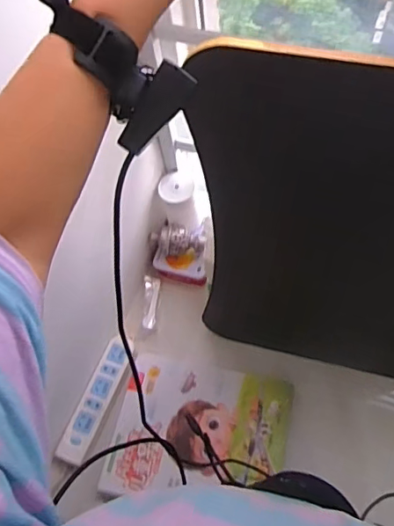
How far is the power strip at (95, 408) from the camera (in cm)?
86.2
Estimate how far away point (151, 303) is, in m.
0.951
